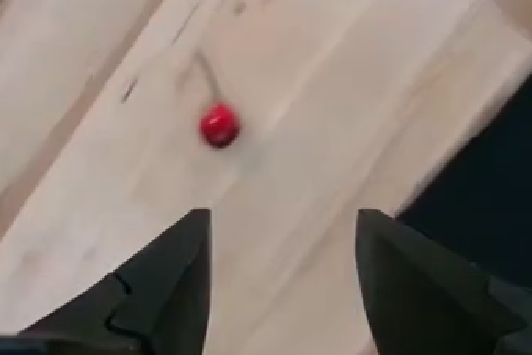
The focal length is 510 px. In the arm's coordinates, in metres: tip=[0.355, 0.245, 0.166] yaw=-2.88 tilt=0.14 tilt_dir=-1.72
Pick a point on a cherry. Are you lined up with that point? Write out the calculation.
Cherry: at (220, 126)
Where the gripper would land: (248, 113)
Gap right in the image: about -0.016 m
Gap up in the image: about -0.004 m
Image right, in the arm's axes = (cos(yaw), sin(yaw)) = (cos(-2.88), sin(-2.88)) = (-0.966, -0.259)
Image up, in the arm's axes = (-sin(yaw), cos(yaw)) = (0.259, -0.966)
Move = gap right * image right + gap up * image up = -0.016 * (-0.966, -0.259) + (-0.004) * (0.259, -0.966) = (0.014, 0.008) m
Goal = tip + move = (0.355, 0.245) + (0.014, 0.008) = (0.369, 0.253) m
Distance to move = sqrt(0.014^2 + 0.008^2) = 0.016 m
Lined up (within 0.02 m)? 0.016 < 0.02, so yes
